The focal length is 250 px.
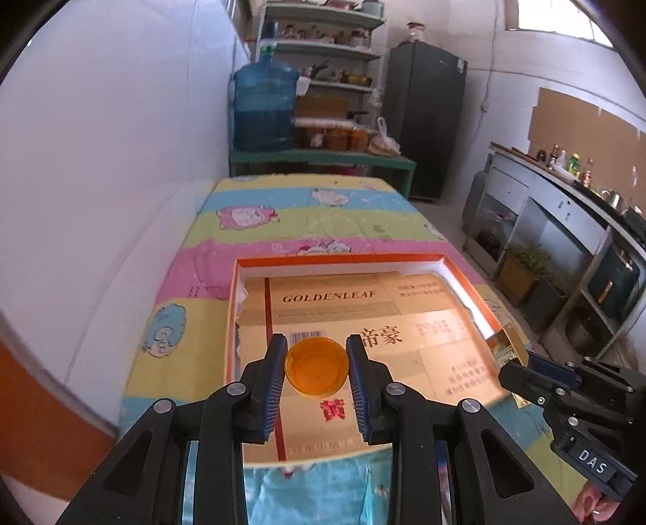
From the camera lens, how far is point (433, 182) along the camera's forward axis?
2022 millimetres

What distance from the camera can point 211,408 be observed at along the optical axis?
6.7cm

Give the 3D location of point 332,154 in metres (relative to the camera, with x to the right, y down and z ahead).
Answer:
(0.058, -0.497, 0.929)

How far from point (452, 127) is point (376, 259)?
2.18m

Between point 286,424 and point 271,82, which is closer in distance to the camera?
point 286,424

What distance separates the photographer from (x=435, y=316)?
0.28 meters

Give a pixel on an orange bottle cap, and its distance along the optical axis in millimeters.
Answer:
[316,368], 113 millimeters

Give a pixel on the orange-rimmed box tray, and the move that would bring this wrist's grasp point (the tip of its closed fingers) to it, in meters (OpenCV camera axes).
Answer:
(339,259), offset (0.028, -0.057, 0.188)

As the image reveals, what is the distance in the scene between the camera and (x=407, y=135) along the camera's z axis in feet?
5.60

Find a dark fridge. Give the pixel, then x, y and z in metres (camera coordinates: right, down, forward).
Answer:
[424,121], at (0.878, -1.282, 1.637)

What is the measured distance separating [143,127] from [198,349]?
272mm

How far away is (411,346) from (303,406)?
128 mm

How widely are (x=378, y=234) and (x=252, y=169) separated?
80.0 cm

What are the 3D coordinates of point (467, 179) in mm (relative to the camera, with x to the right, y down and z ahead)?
(1351, -882, 1847)

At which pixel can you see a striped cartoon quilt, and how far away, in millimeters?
(307,218), 458 millimeters

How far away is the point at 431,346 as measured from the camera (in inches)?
9.68

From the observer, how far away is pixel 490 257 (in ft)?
4.11

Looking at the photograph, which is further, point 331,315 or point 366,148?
point 366,148

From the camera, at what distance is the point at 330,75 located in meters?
1.55

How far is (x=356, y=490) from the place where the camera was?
0.14 meters

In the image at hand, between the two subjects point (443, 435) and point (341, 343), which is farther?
point (341, 343)

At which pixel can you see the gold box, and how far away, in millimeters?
(505, 343), 128 millimeters

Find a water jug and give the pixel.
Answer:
[263, 109]
